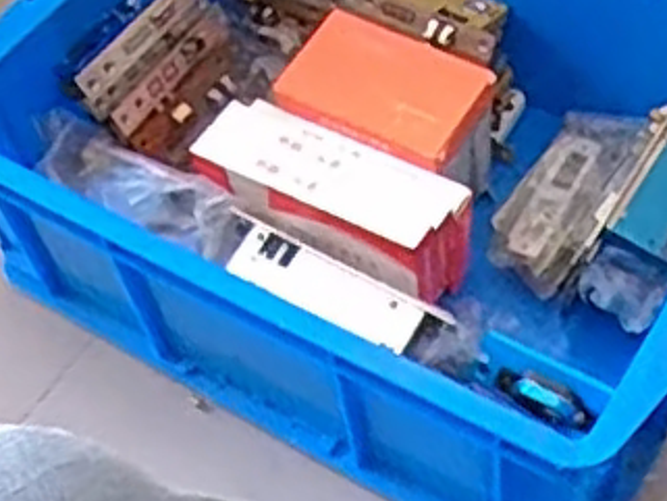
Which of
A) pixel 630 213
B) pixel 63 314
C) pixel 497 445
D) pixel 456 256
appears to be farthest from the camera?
pixel 63 314

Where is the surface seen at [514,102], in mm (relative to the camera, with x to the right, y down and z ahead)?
(140, -115, 909)

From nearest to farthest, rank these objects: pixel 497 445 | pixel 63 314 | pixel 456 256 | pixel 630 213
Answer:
pixel 497 445
pixel 630 213
pixel 456 256
pixel 63 314

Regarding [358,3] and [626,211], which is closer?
[626,211]

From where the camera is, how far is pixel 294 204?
766mm

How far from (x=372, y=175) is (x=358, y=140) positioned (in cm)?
3.3

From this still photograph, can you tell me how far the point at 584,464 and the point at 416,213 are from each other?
8.58 inches

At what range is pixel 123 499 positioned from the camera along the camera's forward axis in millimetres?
292

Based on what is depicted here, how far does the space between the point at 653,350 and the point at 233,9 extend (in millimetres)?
468

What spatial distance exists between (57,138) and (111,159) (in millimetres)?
40

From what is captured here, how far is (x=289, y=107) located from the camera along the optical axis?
815 mm

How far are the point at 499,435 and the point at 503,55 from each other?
386 millimetres

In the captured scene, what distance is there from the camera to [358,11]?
2.850ft

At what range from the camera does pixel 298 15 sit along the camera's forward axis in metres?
0.898

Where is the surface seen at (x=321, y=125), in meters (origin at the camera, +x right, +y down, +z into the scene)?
(-0.008, -0.084, 0.794)

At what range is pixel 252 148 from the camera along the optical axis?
2.532ft

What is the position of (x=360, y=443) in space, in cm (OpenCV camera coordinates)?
(1.7, 12.2, 75.1)

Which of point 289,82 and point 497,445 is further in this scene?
point 289,82

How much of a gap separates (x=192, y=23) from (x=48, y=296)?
0.222 metres

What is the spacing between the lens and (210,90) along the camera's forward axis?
871 mm

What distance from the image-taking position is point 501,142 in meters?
0.895

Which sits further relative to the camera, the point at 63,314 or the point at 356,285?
the point at 63,314

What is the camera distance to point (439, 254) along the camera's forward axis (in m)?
0.747
